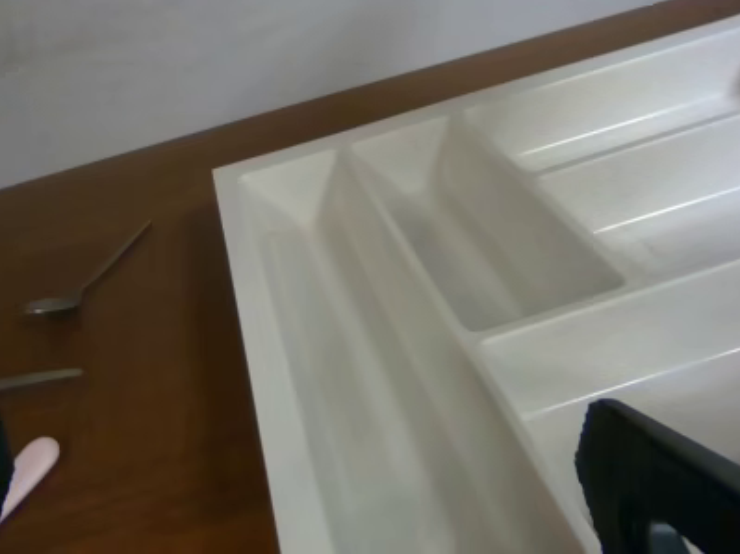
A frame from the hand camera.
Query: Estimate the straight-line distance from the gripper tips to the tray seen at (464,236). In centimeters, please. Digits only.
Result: 31.8
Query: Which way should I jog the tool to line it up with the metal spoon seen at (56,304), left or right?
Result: left
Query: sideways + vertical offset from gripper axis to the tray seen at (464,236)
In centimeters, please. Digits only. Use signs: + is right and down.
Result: [10.7, 10.9]
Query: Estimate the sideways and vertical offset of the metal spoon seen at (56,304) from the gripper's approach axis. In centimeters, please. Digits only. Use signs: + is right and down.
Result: [-17.1, 16.5]
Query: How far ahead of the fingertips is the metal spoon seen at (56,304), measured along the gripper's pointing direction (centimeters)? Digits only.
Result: 28.1
